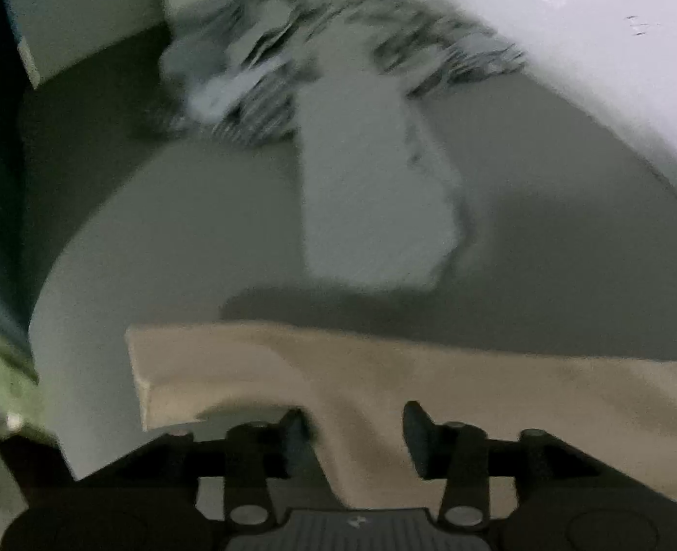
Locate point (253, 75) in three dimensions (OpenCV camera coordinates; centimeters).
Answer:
(-9.3, -21.9, 34.6)

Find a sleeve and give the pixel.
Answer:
(177, 369)

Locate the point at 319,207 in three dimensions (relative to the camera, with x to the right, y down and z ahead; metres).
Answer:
(-0.015, -0.053, 0.278)

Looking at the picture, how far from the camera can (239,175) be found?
1.081 feet

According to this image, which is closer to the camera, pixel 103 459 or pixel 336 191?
pixel 103 459

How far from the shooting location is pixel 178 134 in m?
0.382

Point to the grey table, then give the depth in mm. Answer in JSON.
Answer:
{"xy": [172, 242], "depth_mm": 286}

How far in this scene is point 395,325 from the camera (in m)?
0.239

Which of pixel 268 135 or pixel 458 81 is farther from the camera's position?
pixel 458 81

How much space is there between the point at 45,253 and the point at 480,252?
42.1cm

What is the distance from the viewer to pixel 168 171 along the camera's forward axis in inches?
13.45

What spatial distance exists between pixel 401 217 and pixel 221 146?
220 mm

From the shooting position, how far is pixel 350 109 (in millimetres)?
311

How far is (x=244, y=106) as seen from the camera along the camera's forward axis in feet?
1.136

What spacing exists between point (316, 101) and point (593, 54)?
1.473 feet

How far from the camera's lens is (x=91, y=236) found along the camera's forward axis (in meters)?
0.299

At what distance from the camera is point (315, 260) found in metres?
0.263

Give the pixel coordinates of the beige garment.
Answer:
(455,388)

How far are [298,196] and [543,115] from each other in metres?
0.371

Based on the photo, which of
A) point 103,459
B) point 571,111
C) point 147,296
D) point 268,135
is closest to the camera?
point 103,459
